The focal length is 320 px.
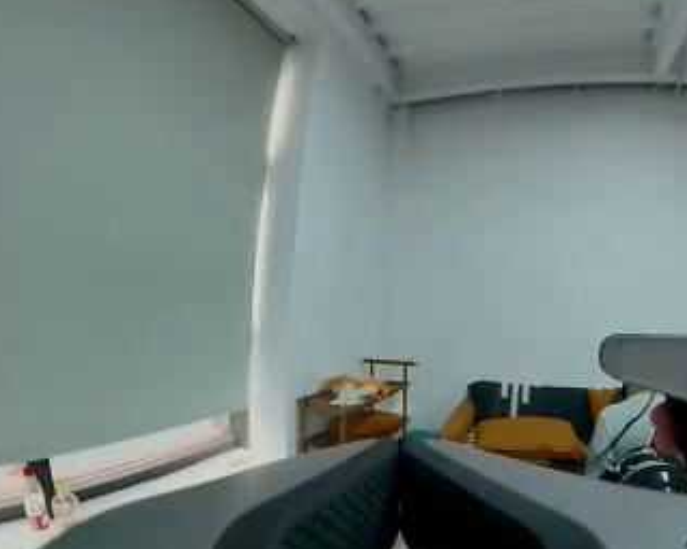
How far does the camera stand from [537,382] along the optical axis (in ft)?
6.605

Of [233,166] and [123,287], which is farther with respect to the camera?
[233,166]

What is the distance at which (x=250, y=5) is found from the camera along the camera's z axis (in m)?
1.447

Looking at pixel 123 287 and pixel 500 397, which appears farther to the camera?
pixel 500 397

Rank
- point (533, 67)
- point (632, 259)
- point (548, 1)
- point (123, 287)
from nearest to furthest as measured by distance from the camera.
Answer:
point (123, 287)
point (548, 1)
point (632, 259)
point (533, 67)

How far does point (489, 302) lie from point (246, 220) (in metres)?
1.746

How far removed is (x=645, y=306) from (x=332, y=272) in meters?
2.153

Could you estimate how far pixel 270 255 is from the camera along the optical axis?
1664mm

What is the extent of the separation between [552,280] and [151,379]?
7.901 ft

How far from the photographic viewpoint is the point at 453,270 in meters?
2.383

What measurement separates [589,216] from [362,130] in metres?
1.750

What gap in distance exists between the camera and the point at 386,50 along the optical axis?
2.173 meters

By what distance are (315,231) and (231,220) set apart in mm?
441

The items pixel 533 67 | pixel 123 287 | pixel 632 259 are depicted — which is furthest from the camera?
pixel 533 67

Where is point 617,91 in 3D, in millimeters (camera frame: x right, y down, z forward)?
(2061, -1470, 1781)

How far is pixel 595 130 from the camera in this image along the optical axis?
1879 mm

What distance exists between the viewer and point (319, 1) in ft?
5.040

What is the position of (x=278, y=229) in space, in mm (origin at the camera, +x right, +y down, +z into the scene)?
(-330, -229, 1655)

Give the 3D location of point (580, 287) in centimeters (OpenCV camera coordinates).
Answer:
(165.3, 8.9, 190.8)

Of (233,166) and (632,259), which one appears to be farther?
(632,259)

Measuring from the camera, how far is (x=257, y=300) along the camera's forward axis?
167.3 centimetres

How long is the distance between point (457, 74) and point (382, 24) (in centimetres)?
72.9

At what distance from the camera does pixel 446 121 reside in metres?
2.488
